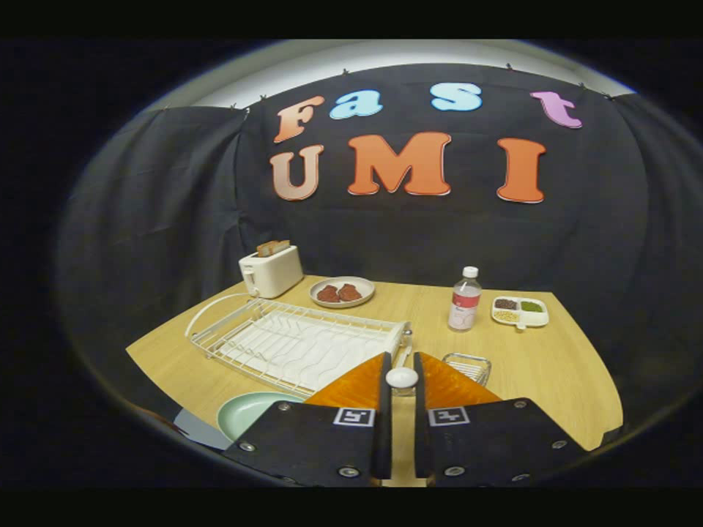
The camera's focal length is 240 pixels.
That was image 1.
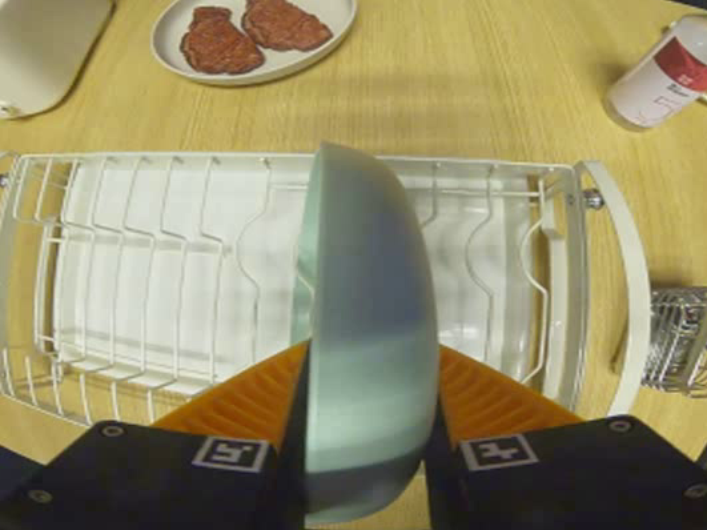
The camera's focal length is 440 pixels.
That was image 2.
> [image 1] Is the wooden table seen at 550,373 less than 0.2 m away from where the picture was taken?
No
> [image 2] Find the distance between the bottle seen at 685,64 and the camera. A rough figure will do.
Around 0.21 m
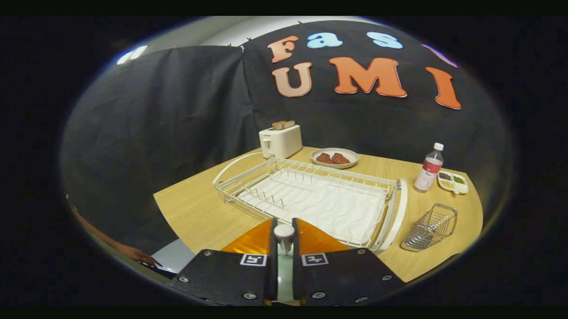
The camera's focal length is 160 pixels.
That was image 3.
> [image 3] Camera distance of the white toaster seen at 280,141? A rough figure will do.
Around 0.65 m
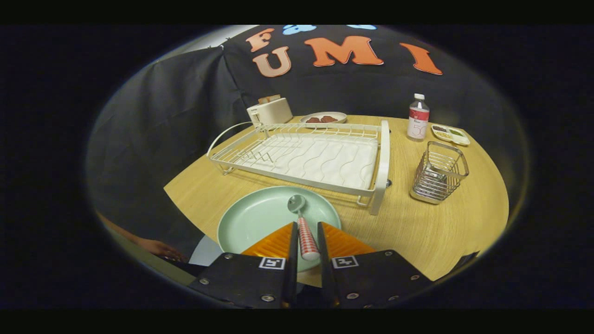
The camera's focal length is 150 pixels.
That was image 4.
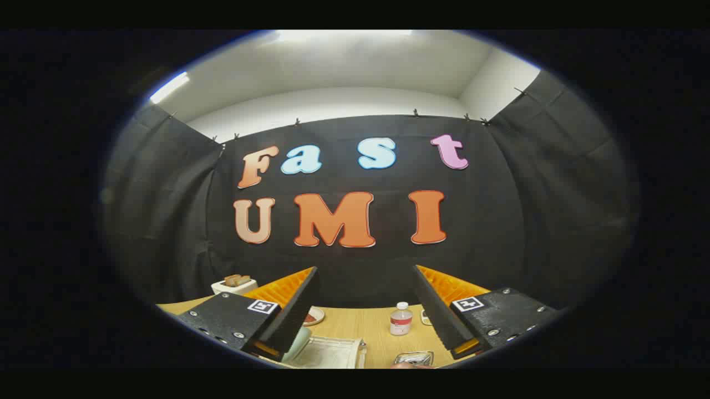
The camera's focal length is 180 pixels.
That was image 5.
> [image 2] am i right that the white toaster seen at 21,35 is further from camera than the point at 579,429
Yes
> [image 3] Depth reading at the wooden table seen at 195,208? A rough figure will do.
Around 0.40 m
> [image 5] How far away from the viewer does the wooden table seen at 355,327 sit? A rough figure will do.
Around 0.54 m
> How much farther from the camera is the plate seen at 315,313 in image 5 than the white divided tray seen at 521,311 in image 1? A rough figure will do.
0.11 m
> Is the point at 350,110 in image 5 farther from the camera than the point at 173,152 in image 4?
Yes
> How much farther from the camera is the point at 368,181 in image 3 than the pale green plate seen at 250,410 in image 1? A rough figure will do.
0.16 m
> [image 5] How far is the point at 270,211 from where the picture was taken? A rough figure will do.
Around 0.80 m
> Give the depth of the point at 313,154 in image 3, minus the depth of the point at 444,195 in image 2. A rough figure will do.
0.36 m
